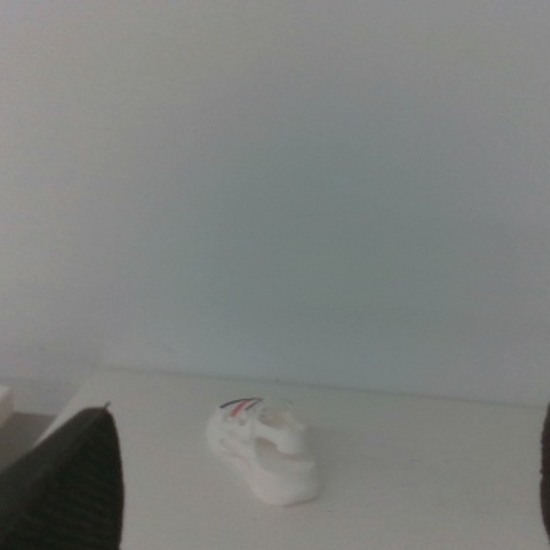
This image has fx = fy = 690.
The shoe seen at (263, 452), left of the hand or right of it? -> I'm going with left.
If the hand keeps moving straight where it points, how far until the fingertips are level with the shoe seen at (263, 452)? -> The shoe seen at (263, 452) is 13.0 in ahead.
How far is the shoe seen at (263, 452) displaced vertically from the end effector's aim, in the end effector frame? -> 9.5 in down in the wrist view.
